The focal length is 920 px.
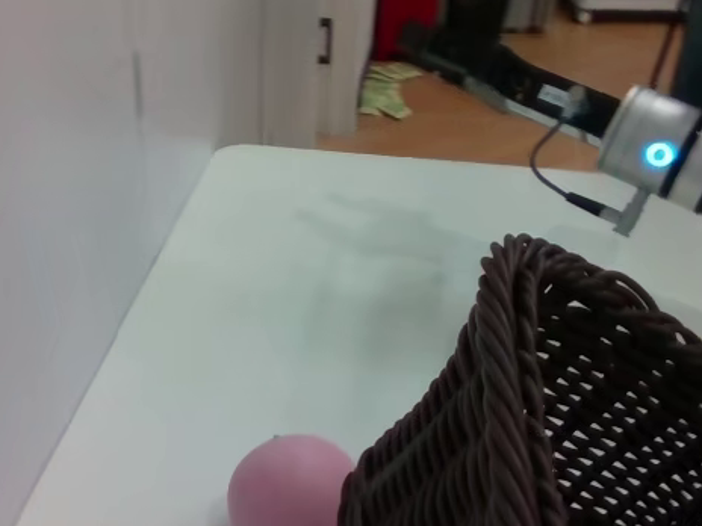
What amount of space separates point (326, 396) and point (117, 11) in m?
0.261

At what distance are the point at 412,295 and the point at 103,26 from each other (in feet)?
0.895

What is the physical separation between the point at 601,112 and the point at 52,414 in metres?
0.367

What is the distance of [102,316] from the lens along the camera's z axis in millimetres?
567

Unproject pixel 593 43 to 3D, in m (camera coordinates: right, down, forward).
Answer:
(0.772, -0.701, 3.052)

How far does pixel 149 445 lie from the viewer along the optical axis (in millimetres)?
516

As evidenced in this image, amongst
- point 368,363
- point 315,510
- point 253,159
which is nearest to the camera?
point 315,510

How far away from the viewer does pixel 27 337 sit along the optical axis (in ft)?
1.503

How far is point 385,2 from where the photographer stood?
2563 mm

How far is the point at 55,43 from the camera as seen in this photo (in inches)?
18.11

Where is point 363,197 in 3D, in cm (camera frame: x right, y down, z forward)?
(1.1, -5.5, 76.8)

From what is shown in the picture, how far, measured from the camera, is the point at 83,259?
0.527m

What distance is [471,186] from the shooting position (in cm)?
79.0

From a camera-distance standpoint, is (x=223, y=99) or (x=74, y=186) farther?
(x=223, y=99)

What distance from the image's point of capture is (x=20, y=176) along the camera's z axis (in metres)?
0.434

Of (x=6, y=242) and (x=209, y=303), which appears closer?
(x=6, y=242)

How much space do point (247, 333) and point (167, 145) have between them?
0.166m

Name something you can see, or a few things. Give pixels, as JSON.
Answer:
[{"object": "basket", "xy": [552, 470]}]
